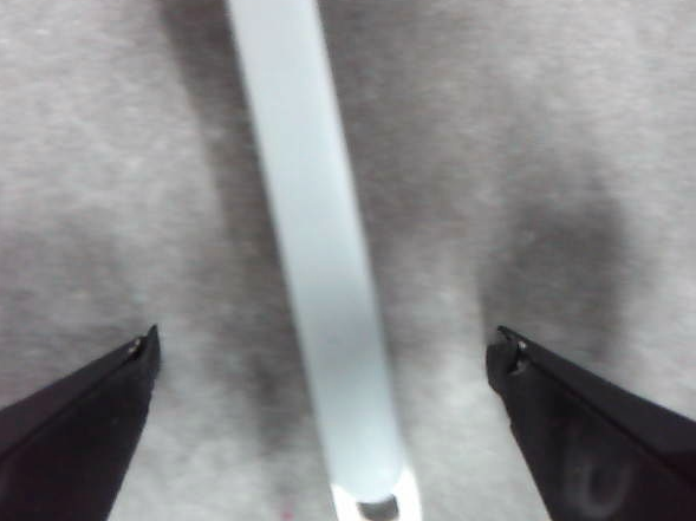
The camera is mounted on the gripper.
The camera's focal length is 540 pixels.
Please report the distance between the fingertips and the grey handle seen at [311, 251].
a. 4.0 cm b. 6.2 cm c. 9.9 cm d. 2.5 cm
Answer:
d
